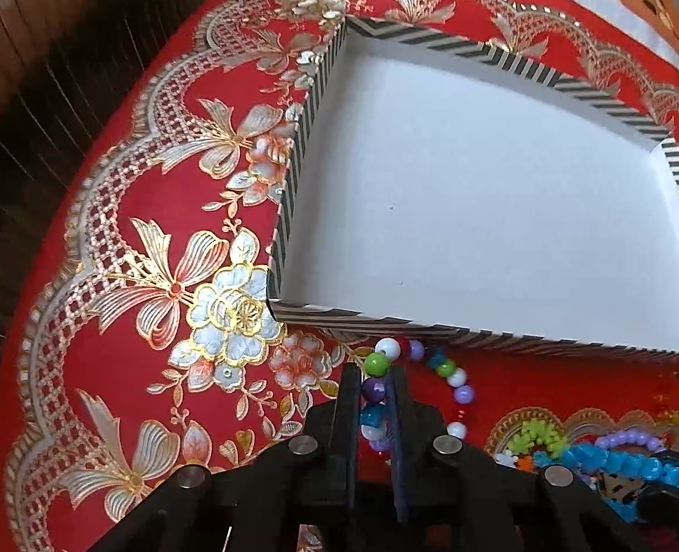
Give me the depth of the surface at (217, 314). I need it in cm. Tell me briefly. 17.5 cm.
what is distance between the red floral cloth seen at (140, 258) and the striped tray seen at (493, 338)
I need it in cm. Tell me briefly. Best guess: 18.6 cm.
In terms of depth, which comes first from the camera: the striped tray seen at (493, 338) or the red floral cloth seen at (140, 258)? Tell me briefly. The nearer one is the striped tray.
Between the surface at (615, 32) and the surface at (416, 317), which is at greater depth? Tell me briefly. It would be the surface at (615, 32).
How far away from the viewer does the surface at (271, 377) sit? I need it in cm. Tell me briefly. The depth is 16.6 cm.
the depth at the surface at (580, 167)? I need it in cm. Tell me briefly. I'd say 23.0 cm.
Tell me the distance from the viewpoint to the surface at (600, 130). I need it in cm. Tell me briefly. That's 25.2 cm.
